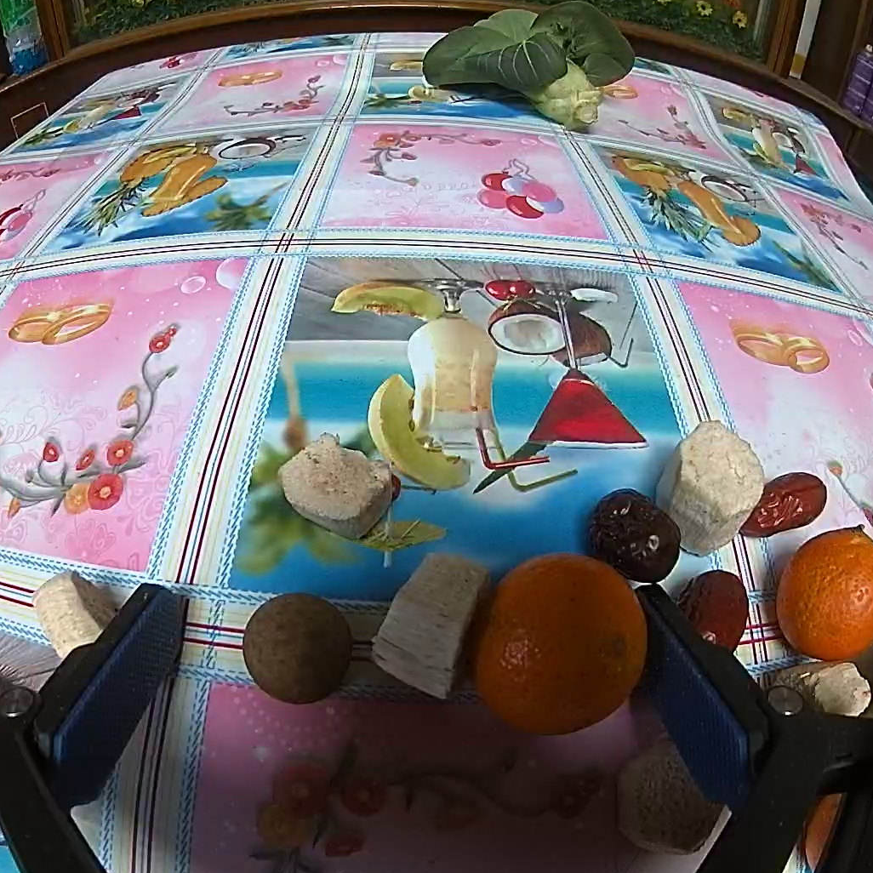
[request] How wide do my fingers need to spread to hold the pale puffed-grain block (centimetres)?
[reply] 1.5 cm
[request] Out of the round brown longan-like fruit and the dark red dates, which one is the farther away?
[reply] the dark red dates
